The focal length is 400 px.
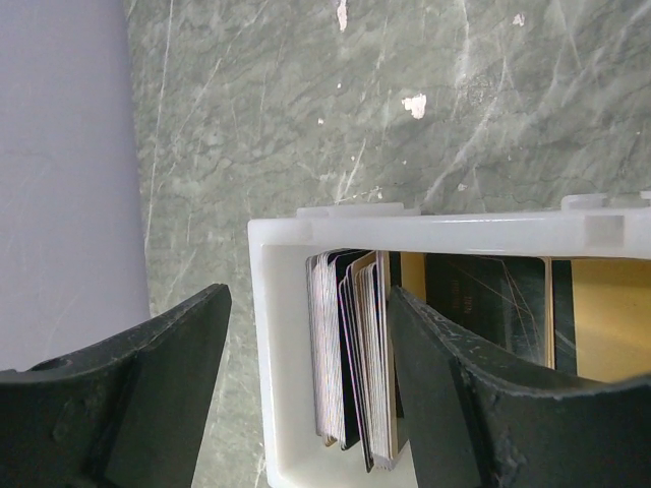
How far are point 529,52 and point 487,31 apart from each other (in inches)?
0.84

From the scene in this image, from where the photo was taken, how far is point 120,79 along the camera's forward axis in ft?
1.368

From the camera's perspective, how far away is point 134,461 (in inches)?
3.10

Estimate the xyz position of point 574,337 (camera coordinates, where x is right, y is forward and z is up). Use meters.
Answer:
(0.096, 0.151, -0.035)

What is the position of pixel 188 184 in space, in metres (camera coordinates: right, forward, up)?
(-0.119, 0.350, 0.055)

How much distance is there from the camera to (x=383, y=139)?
0.209 meters

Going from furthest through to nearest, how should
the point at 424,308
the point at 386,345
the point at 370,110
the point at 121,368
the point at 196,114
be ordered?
1. the point at 196,114
2. the point at 370,110
3. the point at 386,345
4. the point at 424,308
5. the point at 121,368

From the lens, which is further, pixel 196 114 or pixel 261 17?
pixel 196 114

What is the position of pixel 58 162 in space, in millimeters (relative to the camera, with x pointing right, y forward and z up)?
(-259, 384, 82)

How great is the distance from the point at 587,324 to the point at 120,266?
429 mm

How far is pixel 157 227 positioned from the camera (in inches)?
15.80

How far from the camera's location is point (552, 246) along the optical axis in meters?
0.099

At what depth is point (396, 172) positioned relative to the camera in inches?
8.14

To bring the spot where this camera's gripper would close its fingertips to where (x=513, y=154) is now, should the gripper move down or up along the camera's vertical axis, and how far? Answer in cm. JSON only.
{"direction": "up", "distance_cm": 5.8}

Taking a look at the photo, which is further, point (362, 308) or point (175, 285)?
point (175, 285)

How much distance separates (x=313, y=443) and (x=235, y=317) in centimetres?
16.5

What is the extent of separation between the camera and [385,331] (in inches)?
6.03

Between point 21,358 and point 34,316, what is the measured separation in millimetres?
40

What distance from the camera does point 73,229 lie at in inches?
15.64

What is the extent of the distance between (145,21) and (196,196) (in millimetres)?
179

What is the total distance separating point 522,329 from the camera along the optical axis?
0.535ft

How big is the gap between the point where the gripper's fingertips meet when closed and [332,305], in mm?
13

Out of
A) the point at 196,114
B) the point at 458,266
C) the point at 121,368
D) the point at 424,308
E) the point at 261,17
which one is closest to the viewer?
the point at 121,368

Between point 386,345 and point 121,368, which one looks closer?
point 121,368

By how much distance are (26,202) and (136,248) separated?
110mm

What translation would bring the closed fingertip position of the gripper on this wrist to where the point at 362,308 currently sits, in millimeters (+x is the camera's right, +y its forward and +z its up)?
(14, 7, -5)

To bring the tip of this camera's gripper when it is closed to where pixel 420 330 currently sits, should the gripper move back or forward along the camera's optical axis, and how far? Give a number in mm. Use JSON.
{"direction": "back", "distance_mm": 43}
